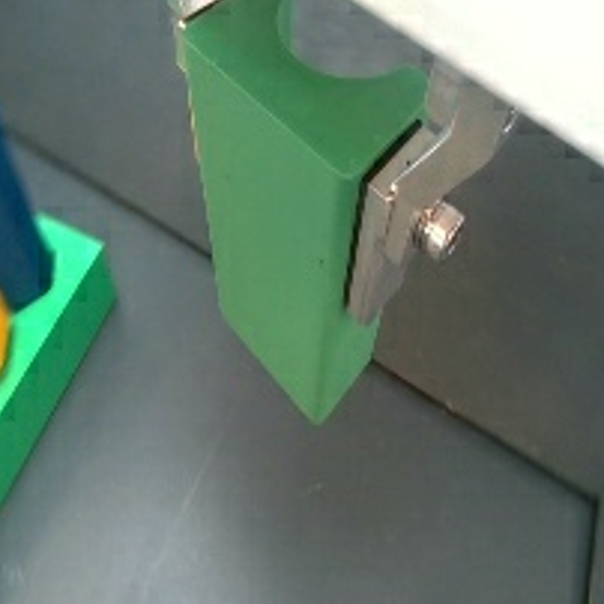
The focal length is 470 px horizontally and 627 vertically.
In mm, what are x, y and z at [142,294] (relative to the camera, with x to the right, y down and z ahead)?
(-137, -5, 392)

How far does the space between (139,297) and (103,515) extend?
0.140 metres

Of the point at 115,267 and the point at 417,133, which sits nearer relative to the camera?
the point at 417,133

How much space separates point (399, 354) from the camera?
0.366 meters

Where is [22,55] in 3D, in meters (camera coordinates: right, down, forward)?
(-0.283, -0.188, 0.450)

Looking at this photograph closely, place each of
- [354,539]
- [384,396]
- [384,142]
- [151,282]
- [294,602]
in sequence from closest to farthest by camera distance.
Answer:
[384,142] → [294,602] → [354,539] → [384,396] → [151,282]

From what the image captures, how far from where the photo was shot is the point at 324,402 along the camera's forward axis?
6.94 inches

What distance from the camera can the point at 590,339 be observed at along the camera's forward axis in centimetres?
32.6

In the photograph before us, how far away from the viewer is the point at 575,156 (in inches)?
12.49

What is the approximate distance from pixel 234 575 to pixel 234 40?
10.11 inches

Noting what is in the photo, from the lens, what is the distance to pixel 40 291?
1.043ft

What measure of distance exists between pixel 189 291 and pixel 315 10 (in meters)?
0.198

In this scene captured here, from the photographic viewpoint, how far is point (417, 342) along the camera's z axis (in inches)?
14.23

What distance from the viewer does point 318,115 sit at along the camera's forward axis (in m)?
0.111

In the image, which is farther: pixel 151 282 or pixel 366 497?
pixel 151 282

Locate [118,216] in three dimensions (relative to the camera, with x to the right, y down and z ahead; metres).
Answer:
(-0.174, -0.060, 0.429)

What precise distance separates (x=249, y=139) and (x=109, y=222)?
34.7cm

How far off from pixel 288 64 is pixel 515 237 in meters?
0.263

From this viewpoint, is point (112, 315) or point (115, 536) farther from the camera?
point (112, 315)

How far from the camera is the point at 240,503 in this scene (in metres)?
0.320

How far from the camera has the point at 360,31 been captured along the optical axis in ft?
1.151

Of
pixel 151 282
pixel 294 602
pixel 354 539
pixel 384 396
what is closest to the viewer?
pixel 294 602

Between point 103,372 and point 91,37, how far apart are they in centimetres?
24.3
